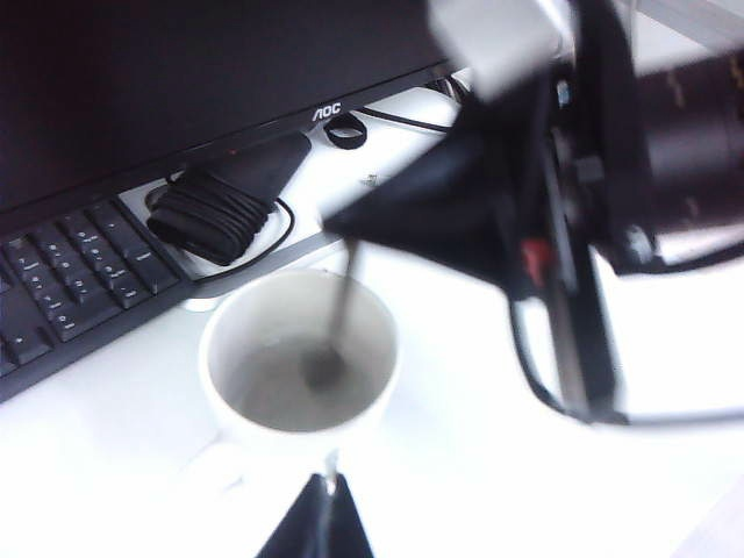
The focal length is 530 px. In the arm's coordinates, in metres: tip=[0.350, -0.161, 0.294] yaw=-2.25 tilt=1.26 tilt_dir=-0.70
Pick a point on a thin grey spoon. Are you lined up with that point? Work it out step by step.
Thin grey spoon: pixel (341, 305)
Spot straight below the gripper: below the picture
Error right in the picture ≈ -0.002 m
Error up in the picture ≈ 0.128 m
Picture right, in the arm's axes = (cos(yaw), sin(yaw)) = (cos(-2.25), sin(-2.25)) = (-0.628, -0.778)
Picture up, in the arm's axes = (-sin(yaw), cos(yaw)) = (0.778, -0.628)
Move = error right × picture right + error up × picture up = -0.002 × (-0.628, -0.778) + 0.128 × (0.778, -0.628) = (0.101, -0.079) m
Goal = tip + move = (0.350, -0.161) + (0.101, -0.079) = (0.451, -0.240) m
Length of the move = √(0.101² + (-0.079)²) = 0.128 m
Lined up (within 0.02 m)? 0.128 ≥ 0.02, so no
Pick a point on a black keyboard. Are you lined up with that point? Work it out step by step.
Black keyboard: pixel (81, 273)
Spot straight below the gripper: below the picture
Error right in the picture ≈ -0.171 m
Error up in the picture ≈ 0.196 m
Picture right, in the arm's axes = (cos(yaw), sin(yaw)) = (cos(-2.25), sin(-2.25)) = (-0.628, -0.778)
Picture up, in the arm's axes = (-sin(yaw), cos(yaw)) = (0.778, -0.628)
Move = error right × picture right + error up × picture up = -0.171 × (-0.628, -0.778) + 0.196 × (0.778, -0.628) = (0.260, 0.010) m
Goal = tip + move = (0.350, -0.161) + (0.260, 0.010) = (0.610, -0.151) m
Length of the move = √(0.260² + 0.010²) = 0.260 m
Lined up (within 0.02 m)? 0.260 ≥ 0.02, so no
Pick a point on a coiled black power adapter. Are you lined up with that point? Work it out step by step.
Coiled black power adapter: pixel (222, 198)
Spot straight below the gripper: below the picture
Error right in the picture ≈ -0.098 m
Error up in the picture ≈ 0.272 m
Picture right, in the arm's axes = (cos(yaw), sin(yaw)) = (cos(-2.25), sin(-2.25)) = (-0.628, -0.778)
Picture up, in the arm's axes = (-sin(yaw), cos(yaw)) = (0.778, -0.628)
Move = error right × picture right + error up × picture up = -0.098 × (-0.628, -0.778) + 0.272 × (0.778, -0.628) = (0.273, -0.095) m
Goal = tip + move = (0.350, -0.161) + (0.273, -0.095) = (0.623, -0.256) m
Length of the move = √(0.273² + (-0.095)²) = 0.289 m
Lined up (within 0.02 m)? 0.289 ≥ 0.02, so no
